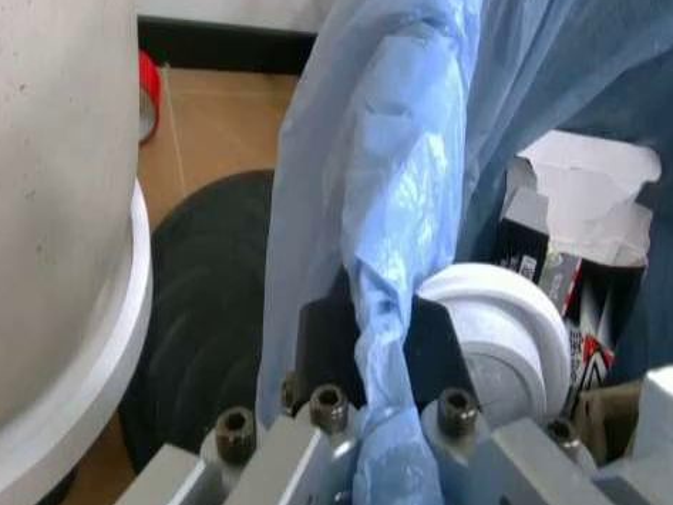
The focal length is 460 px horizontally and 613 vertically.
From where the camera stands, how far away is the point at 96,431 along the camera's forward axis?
0.355 m

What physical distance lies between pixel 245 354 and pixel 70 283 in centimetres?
21.1

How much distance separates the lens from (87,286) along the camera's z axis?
0.963ft

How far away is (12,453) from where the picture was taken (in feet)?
0.994

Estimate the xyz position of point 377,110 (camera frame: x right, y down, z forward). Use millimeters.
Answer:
(11, -29, 128)

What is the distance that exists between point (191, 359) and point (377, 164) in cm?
37.1

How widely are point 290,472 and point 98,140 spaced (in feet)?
0.753

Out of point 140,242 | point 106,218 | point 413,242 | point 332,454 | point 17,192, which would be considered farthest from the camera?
point 140,242

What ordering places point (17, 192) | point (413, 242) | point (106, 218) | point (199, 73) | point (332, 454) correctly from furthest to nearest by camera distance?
point (199, 73) > point (106, 218) > point (17, 192) > point (413, 242) > point (332, 454)

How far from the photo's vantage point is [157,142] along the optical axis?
0.631 metres

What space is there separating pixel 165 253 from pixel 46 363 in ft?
0.733

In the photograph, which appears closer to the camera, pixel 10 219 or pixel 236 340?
pixel 10 219

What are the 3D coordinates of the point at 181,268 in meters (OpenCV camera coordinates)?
(-0.169, 0.014, 0.496)

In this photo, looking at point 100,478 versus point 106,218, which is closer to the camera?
point 106,218

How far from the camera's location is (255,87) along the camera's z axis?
0.768m

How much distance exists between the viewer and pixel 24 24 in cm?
18.1

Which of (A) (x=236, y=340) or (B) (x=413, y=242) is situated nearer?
(B) (x=413, y=242)

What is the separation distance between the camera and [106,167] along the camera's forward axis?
0.268 m

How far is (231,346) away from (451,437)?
39.2 cm

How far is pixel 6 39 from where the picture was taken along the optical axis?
17.6 cm

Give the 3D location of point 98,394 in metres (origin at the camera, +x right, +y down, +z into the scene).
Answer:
(-0.184, 0.083, 0.343)

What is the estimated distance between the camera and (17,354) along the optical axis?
0.253 m

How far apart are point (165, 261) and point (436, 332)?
1.428 feet
